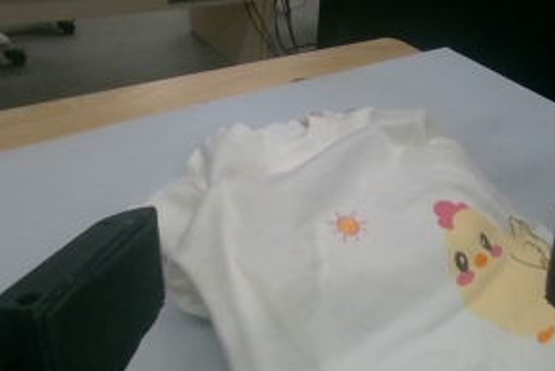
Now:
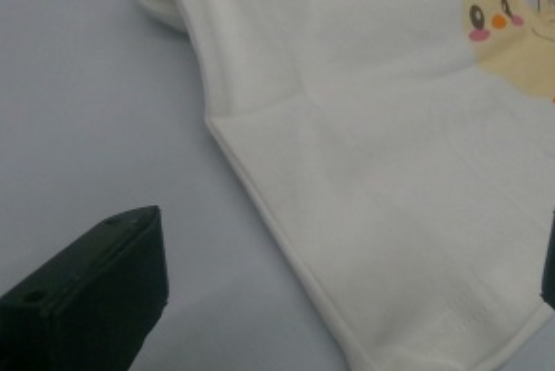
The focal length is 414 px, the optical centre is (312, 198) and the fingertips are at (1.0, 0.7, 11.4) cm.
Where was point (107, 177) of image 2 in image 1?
out of view
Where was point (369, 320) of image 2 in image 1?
out of view
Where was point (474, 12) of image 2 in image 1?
[458, 257]
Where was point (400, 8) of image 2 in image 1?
[395, 266]
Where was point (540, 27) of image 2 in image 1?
[517, 250]
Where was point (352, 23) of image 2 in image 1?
[356, 292]
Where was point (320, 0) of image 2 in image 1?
[327, 275]
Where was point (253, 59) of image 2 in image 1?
[278, 360]
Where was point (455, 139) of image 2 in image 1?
out of view
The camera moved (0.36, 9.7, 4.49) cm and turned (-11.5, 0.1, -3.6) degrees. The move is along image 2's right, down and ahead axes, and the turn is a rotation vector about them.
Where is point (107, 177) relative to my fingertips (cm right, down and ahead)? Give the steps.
Same point in image 1: out of view, so can't triangulate
Depth by eye ≈ 14.3 cm
Right of the camera = (x - centre x) · depth / focal length = (107 - 312) · 14.3 / 414 = -7.1 cm
Down from the camera = (y - centre y) · depth / focal length = (177 - 198) · 14.3 / 414 = -0.7 cm
Offset = (right, down, depth) - fingertips = (-7.1, -0.7, 14.3) - (1.0, 0.7, 11.4) = (-8.1, -1.4, 2.9) cm
Is that point where the fingertips would close? no
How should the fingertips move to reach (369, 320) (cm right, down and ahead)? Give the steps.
Same point in image 1: out of view, so can't triangulate
Depth by eye ≈ 12.8 cm
Right of the camera = (x - centre x) · depth / focal length = (369 - 312) · 12.8 / 414 = 1.8 cm
Down from the camera = (y - centre y) · depth / focal length = (320 - 198) · 12.8 / 414 = 3.8 cm
Offset = (right, down, depth) - fingertips = (1.8, 3.8, 12.8) - (1.0, 0.7, 11.4) = (0.8, 3.1, 1.4) cm
Is that point where the fingertips would close? no
